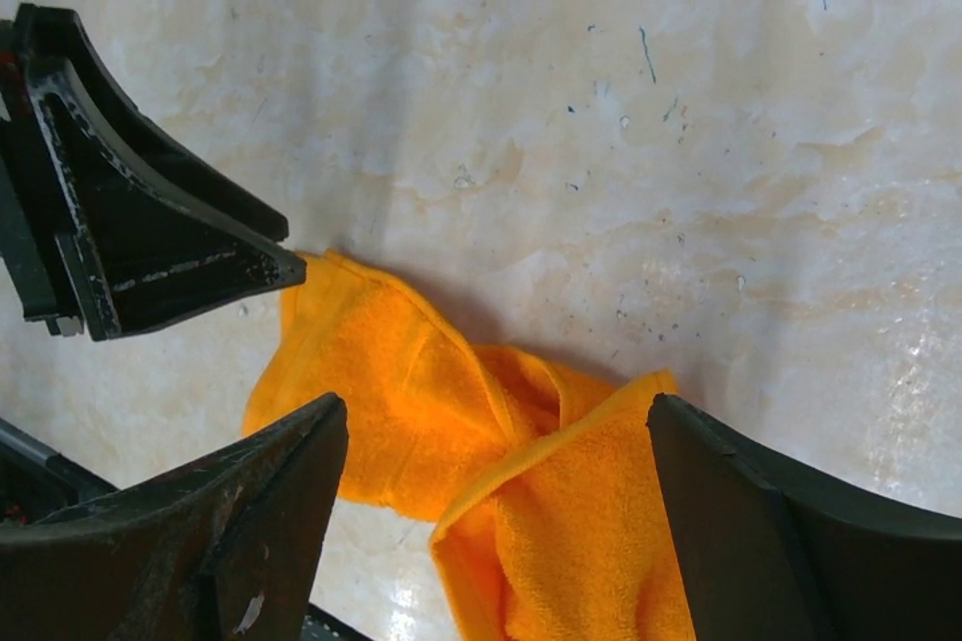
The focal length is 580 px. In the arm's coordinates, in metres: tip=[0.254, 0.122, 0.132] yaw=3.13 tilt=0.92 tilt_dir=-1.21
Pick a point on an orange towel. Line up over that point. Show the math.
Orange towel: pixel (499, 446)
Where the gripper would land: (621, 362)
Error right in the picture ≈ -0.049 m
Error up in the picture ≈ -0.039 m
Picture right, in the arm's axes = (cos(yaw), sin(yaw)) = (cos(3.13), sin(3.13)) = (-1.000, 0.012)
Picture up, in the arm's axes = (-sin(yaw), cos(yaw)) = (-0.012, -1.000)
Move = error right × picture right + error up × picture up = -0.049 × (-1.000, 0.012) + (-0.039) × (-0.012, -1.000) = (0.049, 0.038) m
New position = tip + move = (0.254, 0.122) + (0.049, 0.038) = (0.303, 0.160) m
Distance to move = √(0.049² + 0.038²) = 0.062 m
Already lined up (within 0.02 m)? 0.062 ≥ 0.02, so no
